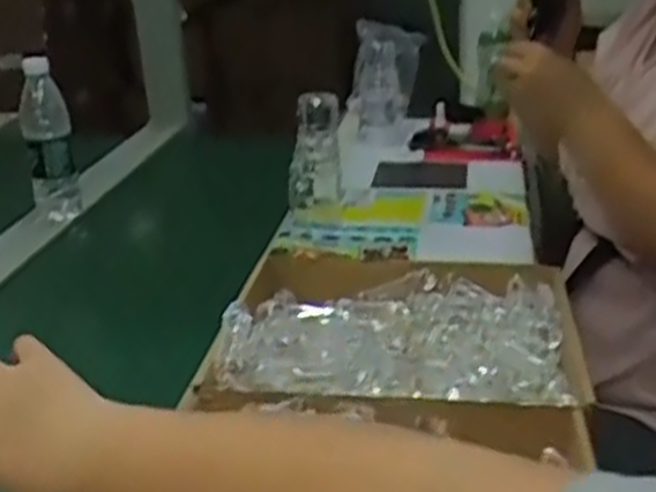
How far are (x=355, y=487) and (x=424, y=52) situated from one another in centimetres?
151.0

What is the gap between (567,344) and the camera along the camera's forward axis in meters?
0.811

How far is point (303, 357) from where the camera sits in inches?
30.89

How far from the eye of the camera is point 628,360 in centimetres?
91.5

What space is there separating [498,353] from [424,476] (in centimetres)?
47.0

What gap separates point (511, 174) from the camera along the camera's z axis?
59.04 inches

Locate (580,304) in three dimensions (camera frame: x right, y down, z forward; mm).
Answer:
(286, 66, 998)

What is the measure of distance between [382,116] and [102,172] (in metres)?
0.697

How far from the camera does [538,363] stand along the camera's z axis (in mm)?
773

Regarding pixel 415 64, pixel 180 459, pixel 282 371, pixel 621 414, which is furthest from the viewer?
pixel 415 64

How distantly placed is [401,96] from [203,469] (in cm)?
137.1

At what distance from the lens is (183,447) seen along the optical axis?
419 millimetres

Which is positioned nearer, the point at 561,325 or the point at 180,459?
the point at 180,459

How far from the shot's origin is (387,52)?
65.13 inches

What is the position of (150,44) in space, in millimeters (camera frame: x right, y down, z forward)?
(-364, -414, 1822)

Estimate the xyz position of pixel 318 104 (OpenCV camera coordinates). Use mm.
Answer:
(-13, -191, 1198)

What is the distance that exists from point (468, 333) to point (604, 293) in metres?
0.227

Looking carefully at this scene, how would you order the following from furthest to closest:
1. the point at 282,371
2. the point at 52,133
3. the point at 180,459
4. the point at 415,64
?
the point at 415,64 → the point at 52,133 → the point at 282,371 → the point at 180,459

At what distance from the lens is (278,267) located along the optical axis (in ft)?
3.247

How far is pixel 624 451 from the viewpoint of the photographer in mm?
925

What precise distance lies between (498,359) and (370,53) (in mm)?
967

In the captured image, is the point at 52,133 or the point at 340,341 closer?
the point at 340,341
